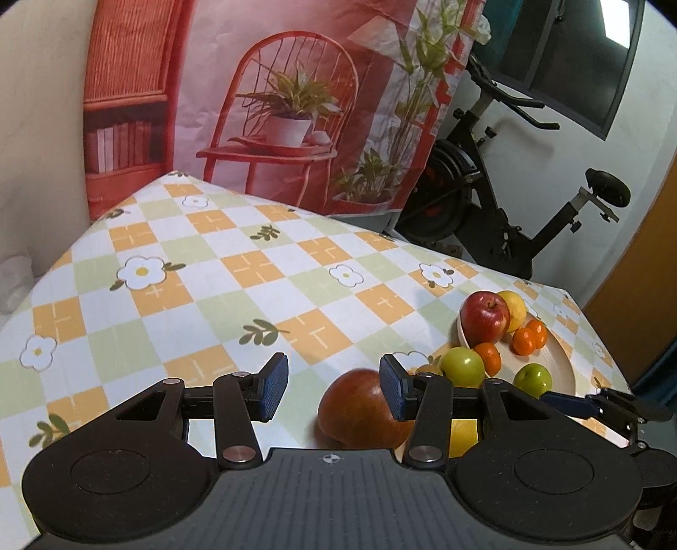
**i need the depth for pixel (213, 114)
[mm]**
618

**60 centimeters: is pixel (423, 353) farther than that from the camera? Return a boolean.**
false

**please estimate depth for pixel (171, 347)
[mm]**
235

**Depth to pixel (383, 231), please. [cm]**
145.5

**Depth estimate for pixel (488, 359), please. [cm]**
28.8

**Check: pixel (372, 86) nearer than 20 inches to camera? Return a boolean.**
false

